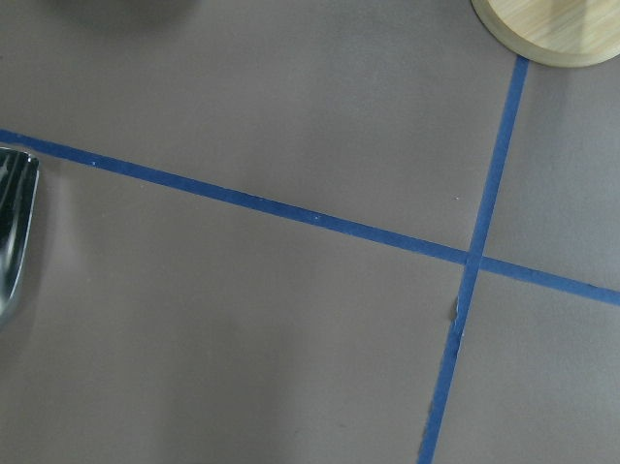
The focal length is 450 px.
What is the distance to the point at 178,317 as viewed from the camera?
32.7cm

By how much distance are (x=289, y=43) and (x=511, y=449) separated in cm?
34.0

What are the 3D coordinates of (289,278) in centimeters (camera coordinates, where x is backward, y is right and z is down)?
(-32.8, -1.5, 3.4)

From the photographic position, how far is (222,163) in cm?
33.3

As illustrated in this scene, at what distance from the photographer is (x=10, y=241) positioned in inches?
12.49

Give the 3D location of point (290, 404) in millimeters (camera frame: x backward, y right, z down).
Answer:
(-323, -14, 124)

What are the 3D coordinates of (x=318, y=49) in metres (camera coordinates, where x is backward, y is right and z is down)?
(-0.338, 0.007, -0.138)

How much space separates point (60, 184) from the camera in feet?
1.09

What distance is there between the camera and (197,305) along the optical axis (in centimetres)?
32.7

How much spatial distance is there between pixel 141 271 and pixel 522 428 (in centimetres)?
29.8

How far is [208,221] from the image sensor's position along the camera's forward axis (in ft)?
1.09

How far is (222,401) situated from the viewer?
0.32 meters

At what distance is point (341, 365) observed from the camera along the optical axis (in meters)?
0.32

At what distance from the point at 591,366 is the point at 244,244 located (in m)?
0.27

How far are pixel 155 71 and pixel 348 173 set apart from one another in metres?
0.17

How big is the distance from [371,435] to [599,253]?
0.21 m

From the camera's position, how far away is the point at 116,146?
1.097ft

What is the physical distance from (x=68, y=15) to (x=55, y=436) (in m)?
0.31
